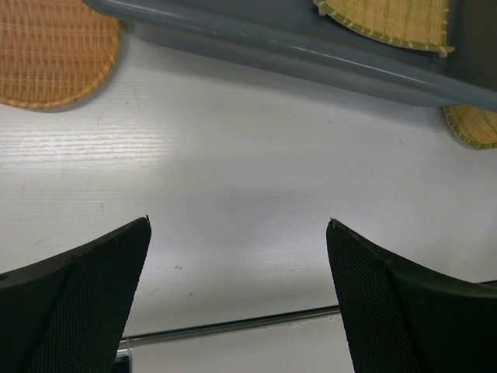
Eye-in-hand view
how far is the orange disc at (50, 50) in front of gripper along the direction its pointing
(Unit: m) Approximately 0.240m
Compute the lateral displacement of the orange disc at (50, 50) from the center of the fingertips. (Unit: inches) Left by 8.3in
